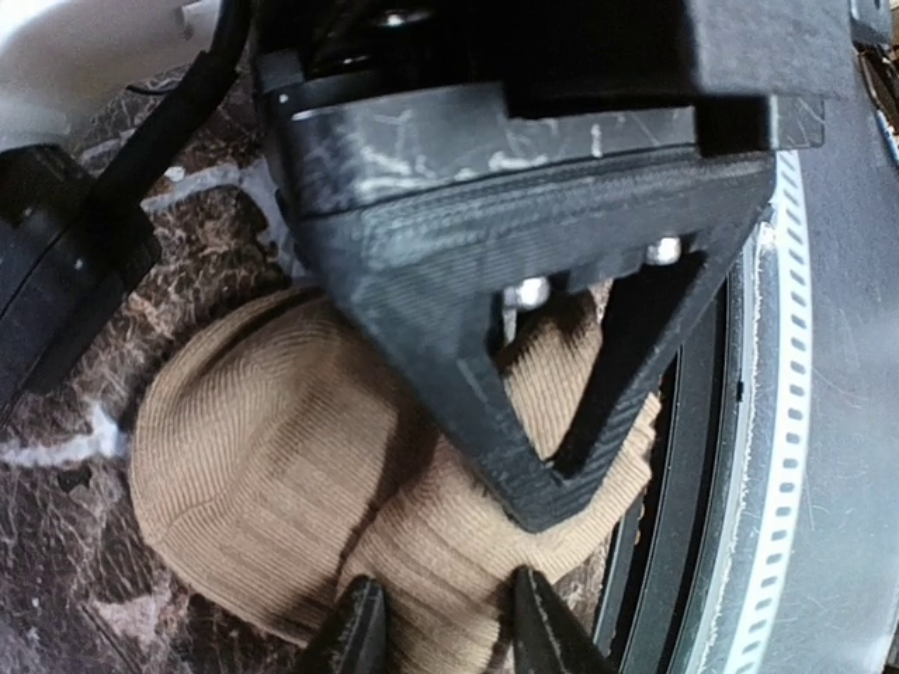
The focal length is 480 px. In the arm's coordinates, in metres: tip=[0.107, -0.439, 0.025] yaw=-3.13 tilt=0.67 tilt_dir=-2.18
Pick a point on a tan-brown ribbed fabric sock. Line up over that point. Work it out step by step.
Tan-brown ribbed fabric sock: pixel (444, 551)
Going straight down, the gripper lands at: (448, 594)
Gap right in the image ≈ -0.004 m
Gap up in the image ≈ 0.013 m
Image right, in the arm's axes = (cos(yaw), sin(yaw)) = (cos(-3.13), sin(-3.13)) = (-1.000, -0.012)
Image up, in the arm's axes = (-sin(yaw), cos(yaw)) = (0.012, -1.000)
Move = gap right × image right + gap up × image up = -0.004 × (-1.000, -0.012) + 0.013 × (0.012, -1.000) = (0.004, -0.013) m
Goal = tip + move = (0.107, -0.439) + (0.004, -0.013) = (0.111, -0.452) m
Length of the move = √(0.004² + (-0.013)²) = 0.014 m
Lined up before moving (within 0.02 m)? 0.014 < 0.02, so yes
